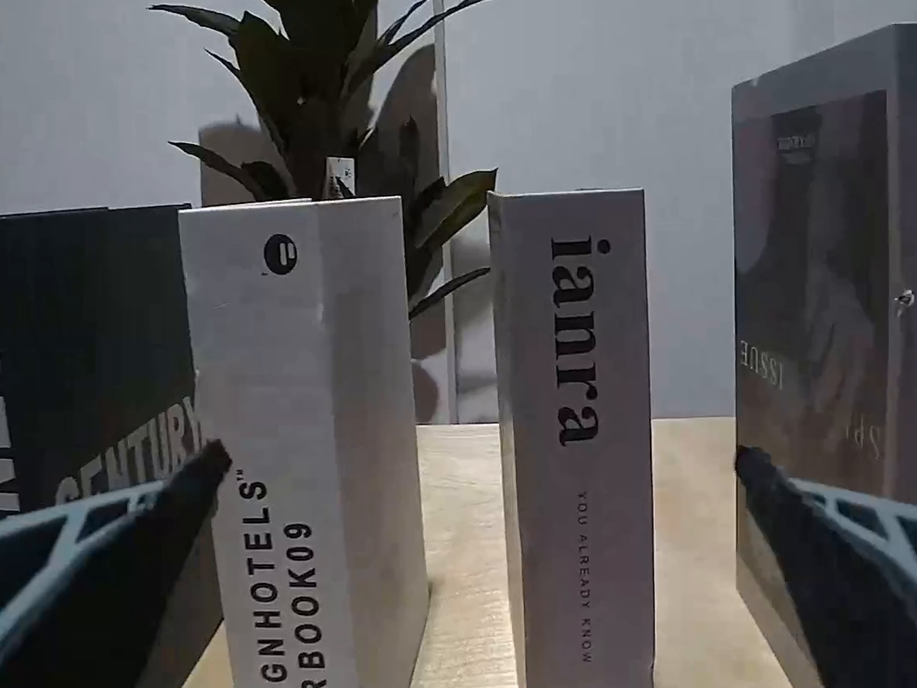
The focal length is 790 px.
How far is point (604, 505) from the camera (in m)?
0.260
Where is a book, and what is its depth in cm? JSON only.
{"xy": [566, 249], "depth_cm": 25.2}
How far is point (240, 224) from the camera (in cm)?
24.8
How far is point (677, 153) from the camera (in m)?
1.758
